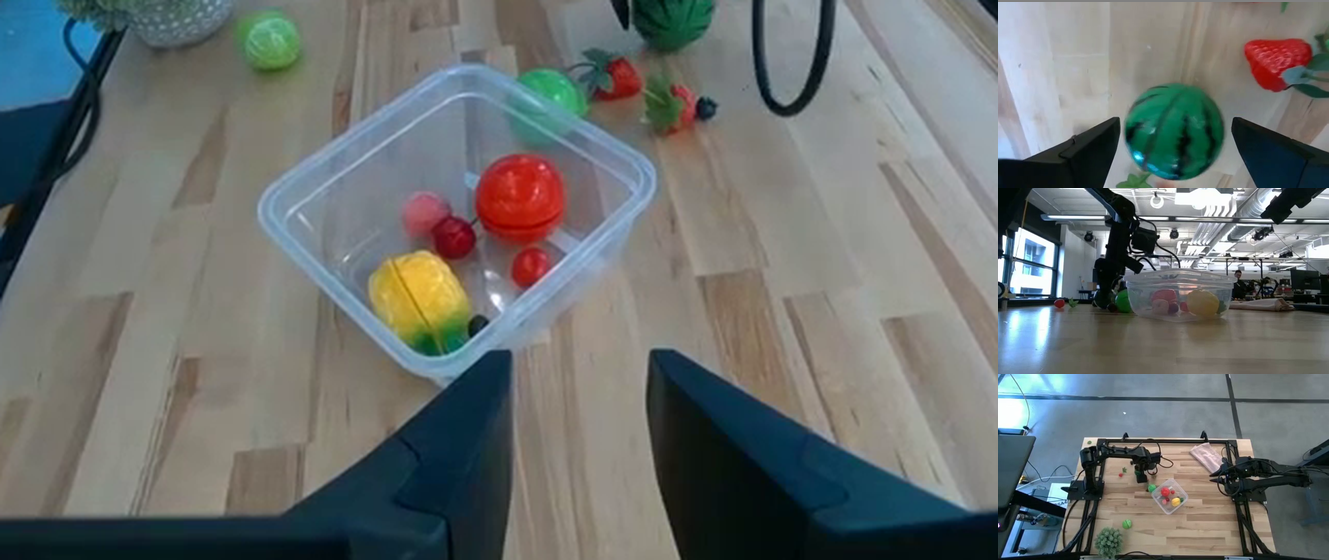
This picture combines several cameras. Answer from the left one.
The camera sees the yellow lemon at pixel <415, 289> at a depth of 36.0cm.
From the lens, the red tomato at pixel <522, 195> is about 38.9cm away.
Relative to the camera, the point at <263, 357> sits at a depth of 38.9cm.
